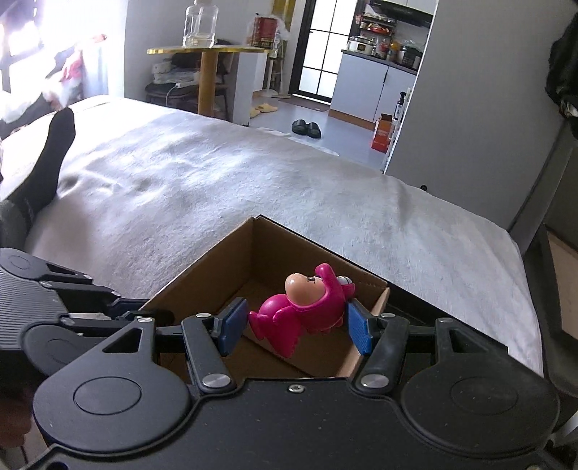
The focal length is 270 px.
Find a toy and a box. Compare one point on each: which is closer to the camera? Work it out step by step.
Toy: at (311, 304), depth ≈ 12.6 cm
Box: at (380, 142), depth ≈ 198.3 cm
Comparison: 12.6 < 198.3
Answer: toy
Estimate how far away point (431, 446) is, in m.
0.03
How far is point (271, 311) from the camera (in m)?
0.13
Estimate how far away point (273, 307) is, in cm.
12.8
